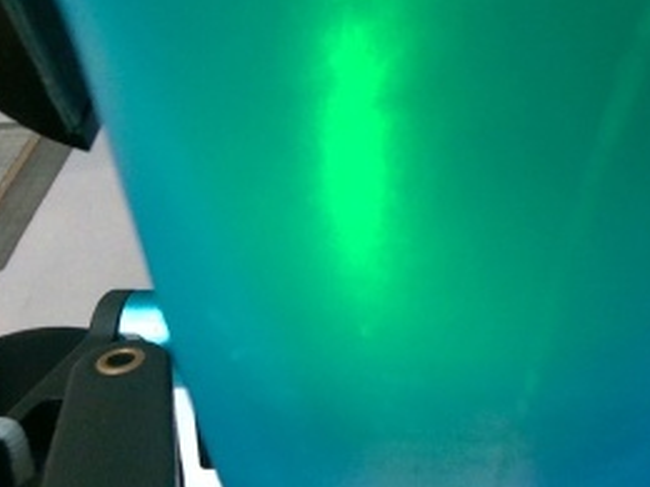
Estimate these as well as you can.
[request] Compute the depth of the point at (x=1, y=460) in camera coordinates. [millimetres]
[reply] approximately 75 millimetres
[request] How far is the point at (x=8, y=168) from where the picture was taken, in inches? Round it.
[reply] approximately 51 inches
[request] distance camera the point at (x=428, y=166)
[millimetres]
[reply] approximately 41 millimetres
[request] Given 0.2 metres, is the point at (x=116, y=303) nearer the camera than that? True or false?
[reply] true
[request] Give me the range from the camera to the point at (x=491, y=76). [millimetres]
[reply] approximately 37 millimetres
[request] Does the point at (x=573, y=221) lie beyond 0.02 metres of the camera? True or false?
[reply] true
